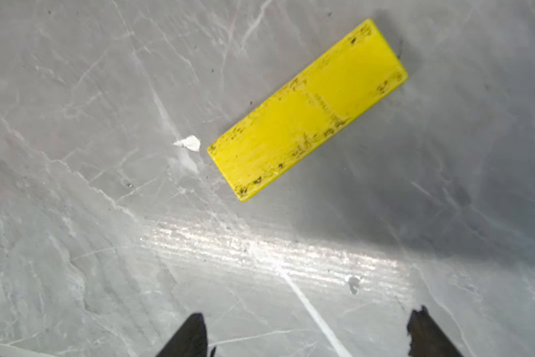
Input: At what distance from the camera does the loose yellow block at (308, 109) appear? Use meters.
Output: roughly 0.147 m
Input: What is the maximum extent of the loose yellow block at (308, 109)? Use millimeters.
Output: roughly 90 mm
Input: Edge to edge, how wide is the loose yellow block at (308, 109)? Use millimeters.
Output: roughly 29 mm
